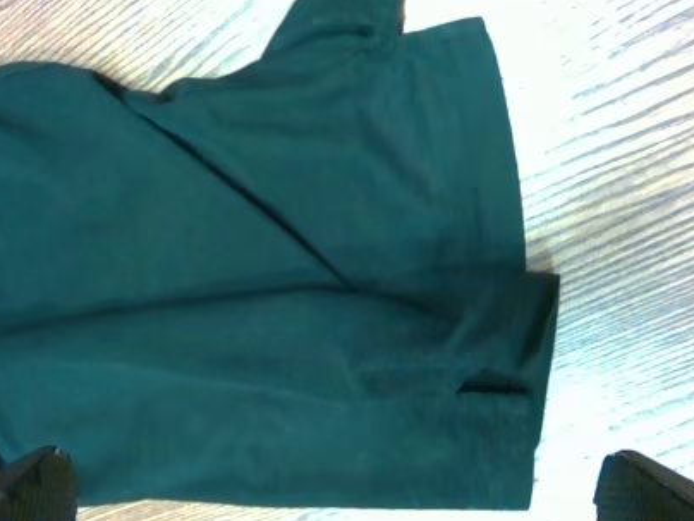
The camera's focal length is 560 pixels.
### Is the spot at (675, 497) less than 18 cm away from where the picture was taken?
Yes

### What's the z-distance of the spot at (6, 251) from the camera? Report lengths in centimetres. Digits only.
36.4

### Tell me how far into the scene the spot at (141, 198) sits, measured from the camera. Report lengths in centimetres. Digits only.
33.5

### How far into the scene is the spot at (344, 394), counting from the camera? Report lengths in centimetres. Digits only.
31.4

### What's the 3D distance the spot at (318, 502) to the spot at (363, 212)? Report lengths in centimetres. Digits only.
17.9

